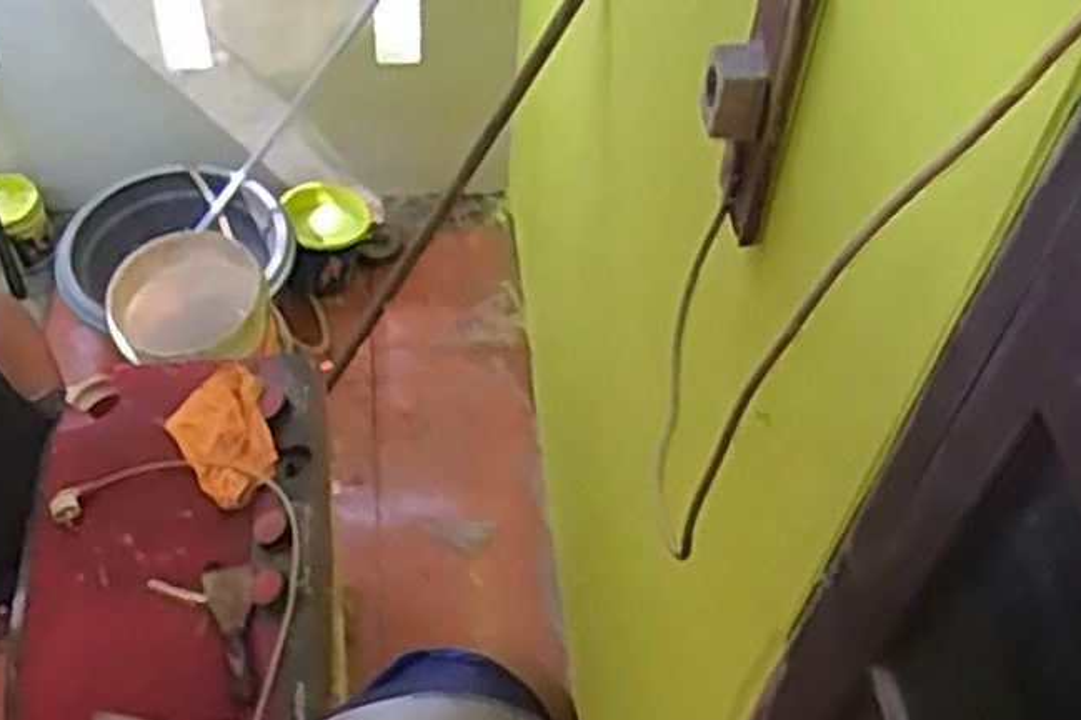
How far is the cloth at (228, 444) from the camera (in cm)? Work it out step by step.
Endpoints: (185, 461), (262, 386)
Actual size: about 16.7 cm
Apparent size = sqrt((262 - 185)^2 + (461 - 386)^2) = 107 px
Focal length: about 1230 px
Distance from the camera = focal length * actual size / apparent size = 1230 * 16.7 / 107 = 192.0 cm
